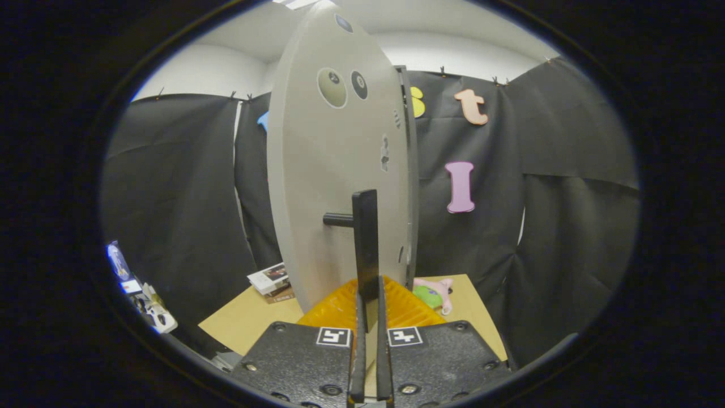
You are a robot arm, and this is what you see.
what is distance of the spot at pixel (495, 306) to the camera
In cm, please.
105.2 cm
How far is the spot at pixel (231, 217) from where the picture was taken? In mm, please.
1030 mm
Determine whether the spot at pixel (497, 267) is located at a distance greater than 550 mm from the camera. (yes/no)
Yes
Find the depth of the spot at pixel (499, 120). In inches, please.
30.6 in
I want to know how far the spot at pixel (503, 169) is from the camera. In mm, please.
858 mm
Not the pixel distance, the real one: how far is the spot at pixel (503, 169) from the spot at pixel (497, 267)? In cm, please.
77.2 cm
